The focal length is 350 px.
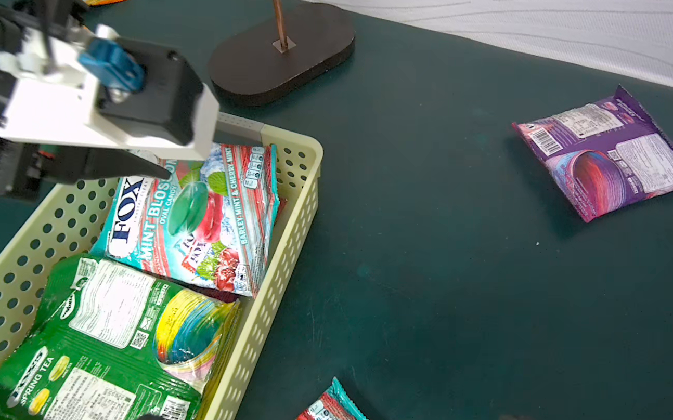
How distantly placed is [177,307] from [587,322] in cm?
37.4

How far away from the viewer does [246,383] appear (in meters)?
0.29

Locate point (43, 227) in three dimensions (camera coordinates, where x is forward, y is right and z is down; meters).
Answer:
(0.292, -0.252, 0.015)

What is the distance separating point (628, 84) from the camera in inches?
20.02

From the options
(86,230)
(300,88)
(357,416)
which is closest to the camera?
(357,416)

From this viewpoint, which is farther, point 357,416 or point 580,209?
point 580,209

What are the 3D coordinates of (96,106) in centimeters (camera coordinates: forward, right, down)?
(17.4, -11.9, -4.7)

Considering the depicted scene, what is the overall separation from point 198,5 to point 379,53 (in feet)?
1.04

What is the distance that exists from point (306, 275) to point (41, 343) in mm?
230

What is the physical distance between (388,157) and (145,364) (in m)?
0.32

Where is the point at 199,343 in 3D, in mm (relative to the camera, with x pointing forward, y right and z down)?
(267, -109, 99)

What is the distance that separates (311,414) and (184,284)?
150 millimetres

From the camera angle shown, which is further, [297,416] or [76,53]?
[297,416]

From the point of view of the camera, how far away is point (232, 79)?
1.562ft

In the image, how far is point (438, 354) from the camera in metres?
0.32

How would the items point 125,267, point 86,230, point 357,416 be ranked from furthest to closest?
point 86,230 > point 125,267 > point 357,416

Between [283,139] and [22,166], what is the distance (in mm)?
193

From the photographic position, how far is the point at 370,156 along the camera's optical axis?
0.43 m

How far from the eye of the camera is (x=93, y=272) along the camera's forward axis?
29.6 centimetres

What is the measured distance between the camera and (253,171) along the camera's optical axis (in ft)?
1.11

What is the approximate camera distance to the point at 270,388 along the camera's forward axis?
296 mm

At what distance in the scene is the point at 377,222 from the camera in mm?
387

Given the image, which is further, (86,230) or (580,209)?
(580,209)
